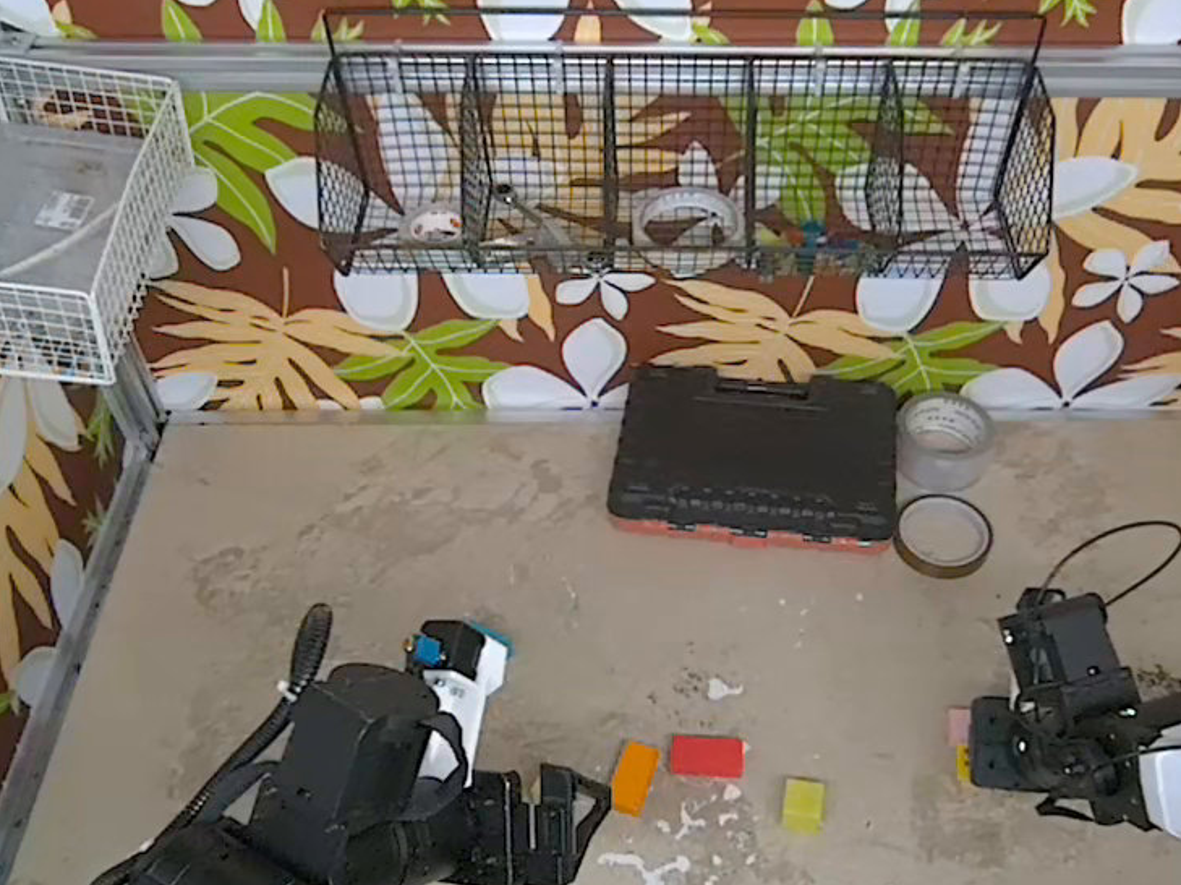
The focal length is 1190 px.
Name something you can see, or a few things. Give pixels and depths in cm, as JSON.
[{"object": "black wire basket", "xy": [517, 140], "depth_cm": 99.1}, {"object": "white wire basket", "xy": [15, 213], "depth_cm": 87.8}, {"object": "clear glass jar", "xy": [940, 440], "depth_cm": 120.2}, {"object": "white tape roll in basket", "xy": [671, 213], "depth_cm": 100.2}, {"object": "black tool case", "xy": [700, 453], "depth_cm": 114.9}, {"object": "brown tape roll", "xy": [937, 535], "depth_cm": 112.0}]
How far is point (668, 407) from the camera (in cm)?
117.7
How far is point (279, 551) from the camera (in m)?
1.127
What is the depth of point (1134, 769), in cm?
66.4
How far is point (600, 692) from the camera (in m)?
1.027
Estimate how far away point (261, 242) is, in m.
1.098
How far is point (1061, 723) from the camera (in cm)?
75.4
